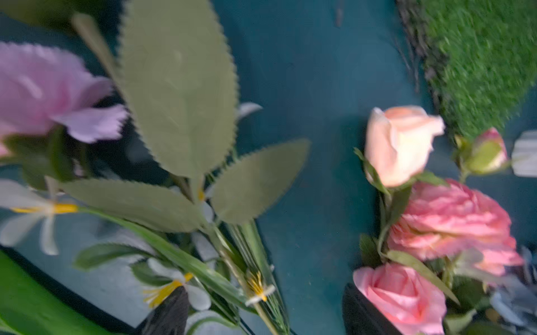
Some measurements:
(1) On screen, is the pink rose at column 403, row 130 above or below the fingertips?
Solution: above
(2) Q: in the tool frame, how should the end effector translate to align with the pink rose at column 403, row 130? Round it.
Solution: right 0.09 m; up 0.06 m
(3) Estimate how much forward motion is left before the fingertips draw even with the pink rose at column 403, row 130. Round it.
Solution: around 0.06 m
